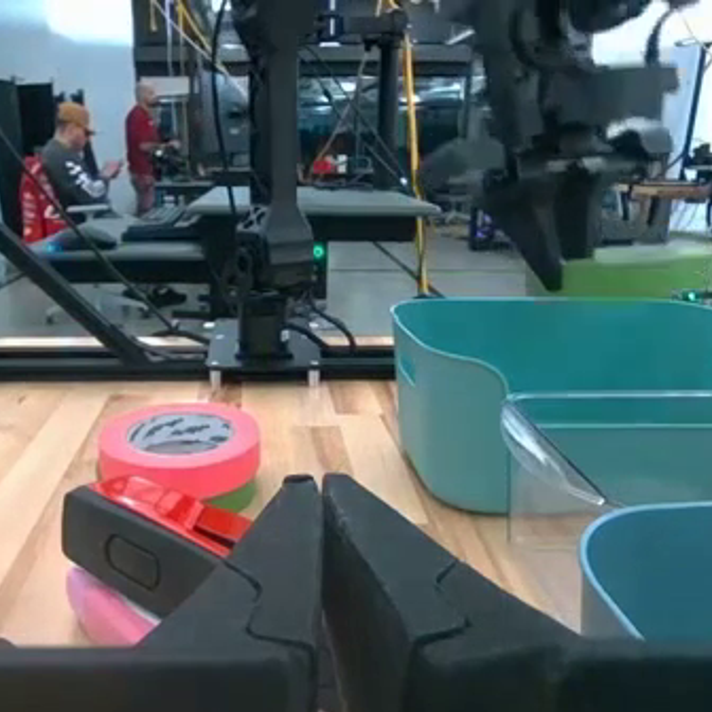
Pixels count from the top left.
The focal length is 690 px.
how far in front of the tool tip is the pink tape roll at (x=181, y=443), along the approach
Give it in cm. 35 cm.
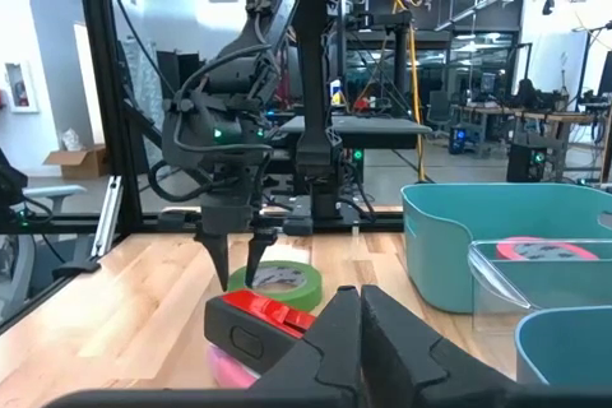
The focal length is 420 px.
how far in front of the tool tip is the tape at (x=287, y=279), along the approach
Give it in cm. 37 cm.
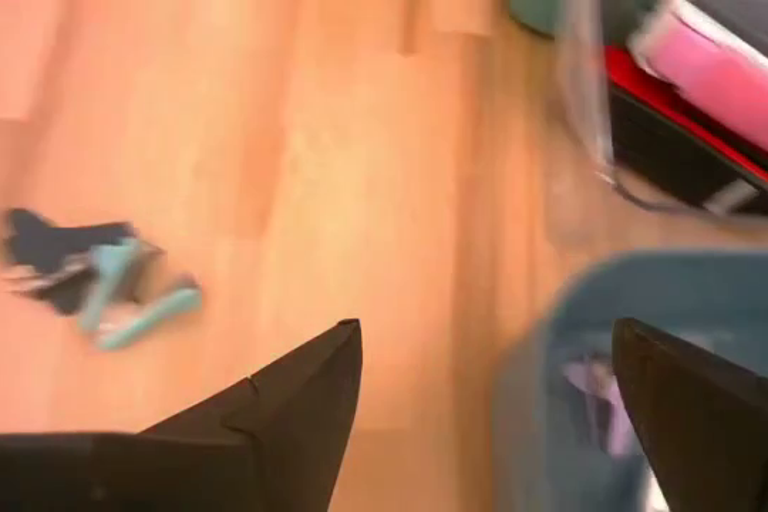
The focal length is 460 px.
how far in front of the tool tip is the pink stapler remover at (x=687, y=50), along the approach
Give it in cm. 18 cm.
